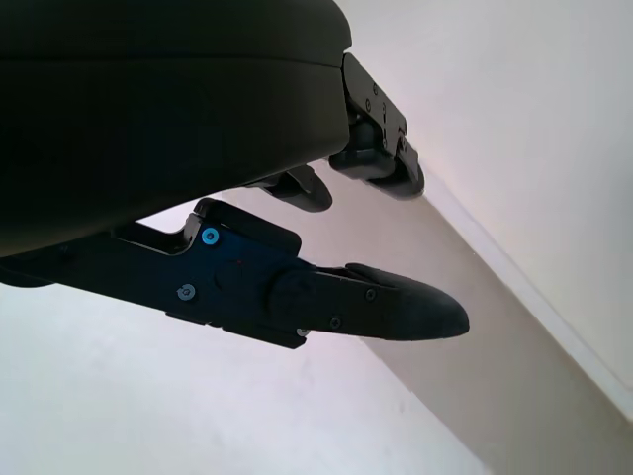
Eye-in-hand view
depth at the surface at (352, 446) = 44.7 centimeters
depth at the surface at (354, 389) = 47.9 centimeters
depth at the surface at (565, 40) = 42.9 centimeters
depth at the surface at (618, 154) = 44.9 centimeters
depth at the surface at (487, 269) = 54.0 centimeters
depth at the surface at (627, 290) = 51.1 centimeters
